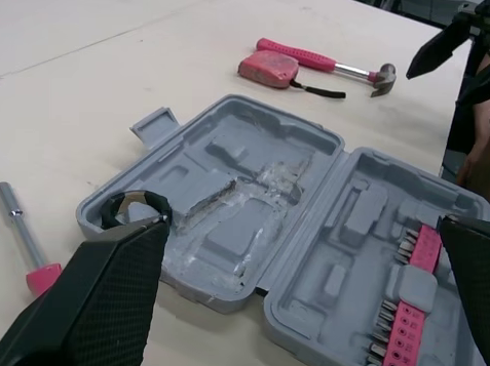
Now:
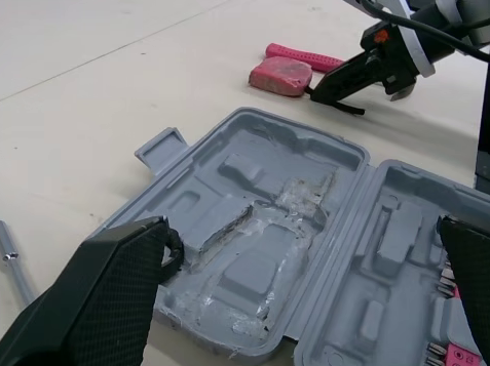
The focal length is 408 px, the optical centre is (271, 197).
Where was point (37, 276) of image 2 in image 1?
[39, 232]
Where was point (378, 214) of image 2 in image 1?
[348, 194]
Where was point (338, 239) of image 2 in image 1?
[310, 212]
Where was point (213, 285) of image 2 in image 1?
[196, 246]
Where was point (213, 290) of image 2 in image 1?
[196, 250]
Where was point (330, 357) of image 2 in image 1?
[296, 309]
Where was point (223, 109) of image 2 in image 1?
[213, 95]
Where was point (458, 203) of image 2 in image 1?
[422, 188]
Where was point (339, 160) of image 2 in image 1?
[317, 145]
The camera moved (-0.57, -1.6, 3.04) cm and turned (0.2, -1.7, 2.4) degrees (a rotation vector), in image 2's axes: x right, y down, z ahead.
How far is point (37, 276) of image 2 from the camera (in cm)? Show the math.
Match in image 1: (39, 232)
Lens distortion: small
Without the rotation = (39, 232) rotated by (-0.2, 1.7, -2.4) degrees = (56, 242)
Shift in y = 242 - 276 = -34 px
Pixels from centre = 242 - 197 = 45 px
Depth = (focal length · move down - pixels from centre · move ahead) / shift = (408 · (-1.6) - 45 · 3.04) / (-34) = (-652.8 - 136.8) / (-34) = -789.6 / (-34) = 23.2 cm
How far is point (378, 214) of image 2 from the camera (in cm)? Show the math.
Match in image 1: (348, 194)
Lens distortion: small
Without the rotation = (348, 194) rotated by (-0.2, 1.7, -2.4) degrees = (360, 192)
Shift in y = 192 - 214 = -22 px
Pixels from centre = 192 - 197 = -5 px
Depth = (focal length · move down - pixels from centre · move ahead) / shift = (408 · (-1.6) - (-5) · 3.04) / (-22) = (-652.8 - (-15.2)) / (-22) = -637.6 / (-22) = 29.0 cm
